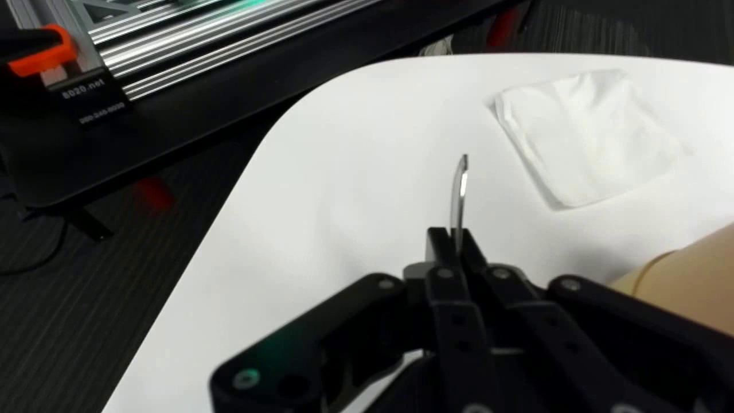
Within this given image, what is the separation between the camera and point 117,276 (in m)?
1.007

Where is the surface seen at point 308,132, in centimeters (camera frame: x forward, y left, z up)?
(30.7, 4.5, 5.5)

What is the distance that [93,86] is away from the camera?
0.277 m

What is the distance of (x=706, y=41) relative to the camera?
140.9cm

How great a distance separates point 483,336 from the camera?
3.62 inches

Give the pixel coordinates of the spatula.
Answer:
[460, 193]

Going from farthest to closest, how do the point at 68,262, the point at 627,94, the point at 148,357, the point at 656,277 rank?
the point at 68,262
the point at 627,94
the point at 148,357
the point at 656,277

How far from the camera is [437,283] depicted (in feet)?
0.400

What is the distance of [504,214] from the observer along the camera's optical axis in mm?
285

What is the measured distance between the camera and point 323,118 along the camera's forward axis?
0.313 m

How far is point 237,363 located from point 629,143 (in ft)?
1.024

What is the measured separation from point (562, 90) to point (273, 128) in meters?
0.223

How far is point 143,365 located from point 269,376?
0.186m

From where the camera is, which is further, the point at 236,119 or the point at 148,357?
the point at 236,119

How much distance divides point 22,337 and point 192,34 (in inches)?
39.26

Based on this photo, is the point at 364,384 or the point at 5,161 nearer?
the point at 364,384

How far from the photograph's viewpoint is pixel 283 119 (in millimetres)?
311

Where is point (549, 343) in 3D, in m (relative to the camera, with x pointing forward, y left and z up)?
(0.089, -0.038, -0.029)
